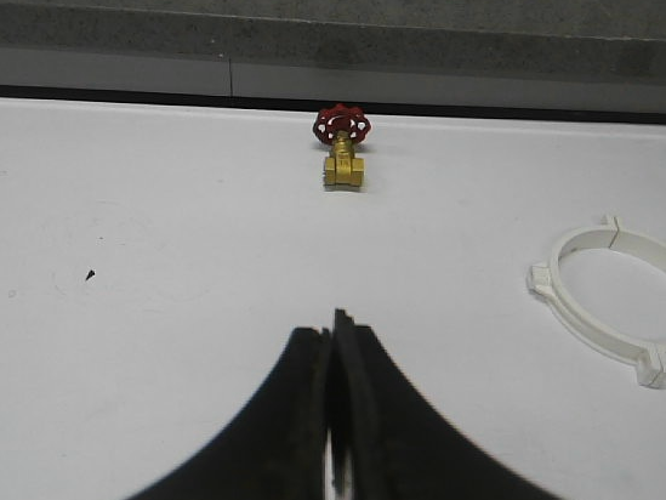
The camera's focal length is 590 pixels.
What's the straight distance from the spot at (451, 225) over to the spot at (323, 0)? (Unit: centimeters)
Going straight from the spot at (451, 225) to the spot at (323, 0) covers 24.7 cm.
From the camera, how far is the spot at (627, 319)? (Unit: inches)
Relative to the camera, the spot at (627, 319) sits at a depth of 17.0 in.
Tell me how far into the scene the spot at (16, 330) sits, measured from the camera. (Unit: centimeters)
Measured from the camera, the spot at (16, 330) is 39.0 cm away.
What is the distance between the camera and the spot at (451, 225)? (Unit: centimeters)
The spot at (451, 225) sits 49.0 cm from the camera.
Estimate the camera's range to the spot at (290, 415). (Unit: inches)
Measured from the camera, the spot at (290, 415) is 3.4 in away.
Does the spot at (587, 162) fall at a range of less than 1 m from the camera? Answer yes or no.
Yes
